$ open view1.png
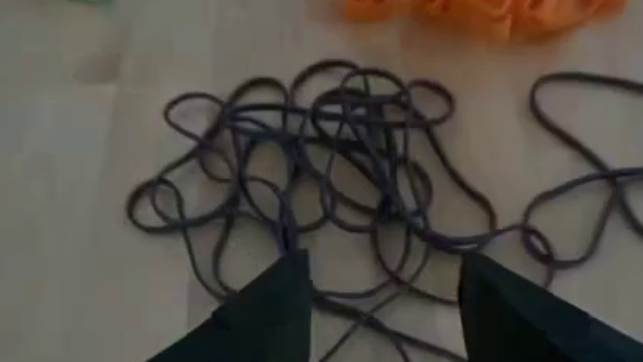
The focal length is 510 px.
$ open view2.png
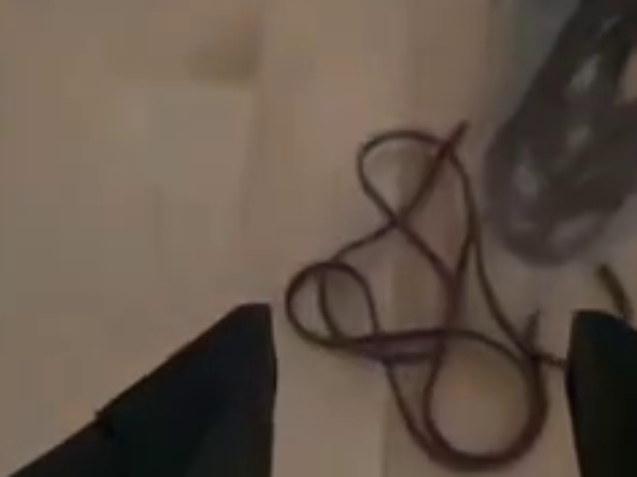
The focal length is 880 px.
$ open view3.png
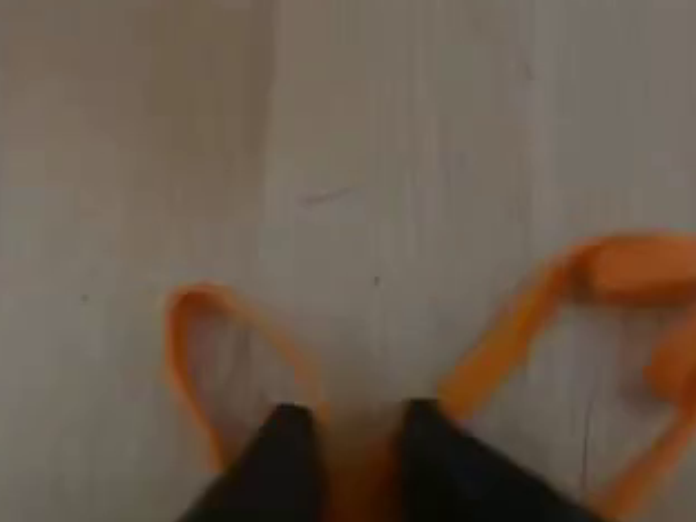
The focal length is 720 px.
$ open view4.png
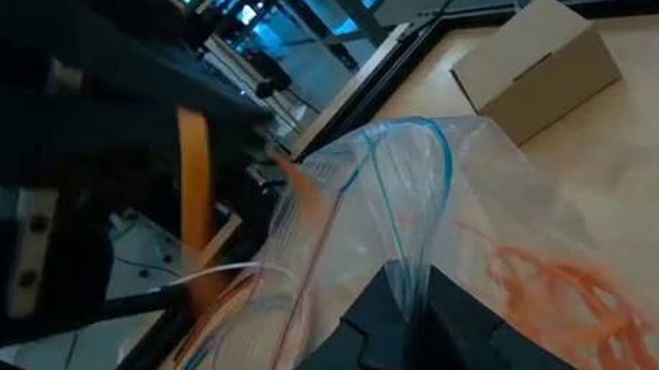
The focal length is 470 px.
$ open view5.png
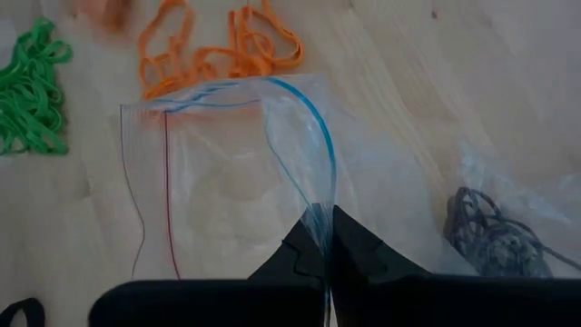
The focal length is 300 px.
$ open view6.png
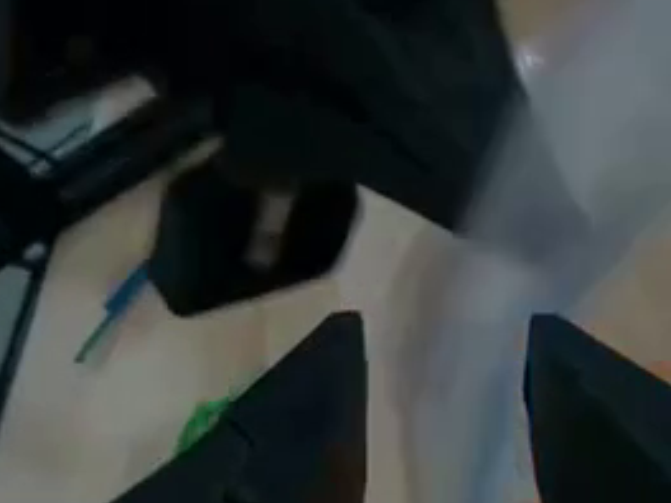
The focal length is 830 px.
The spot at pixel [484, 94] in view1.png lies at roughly 21 cm from the camera.
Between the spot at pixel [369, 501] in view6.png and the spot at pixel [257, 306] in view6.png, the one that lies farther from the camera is the spot at pixel [257, 306] in view6.png.
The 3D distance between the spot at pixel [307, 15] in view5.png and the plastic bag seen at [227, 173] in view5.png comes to 16 cm.
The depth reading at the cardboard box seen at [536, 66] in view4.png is 35 cm.
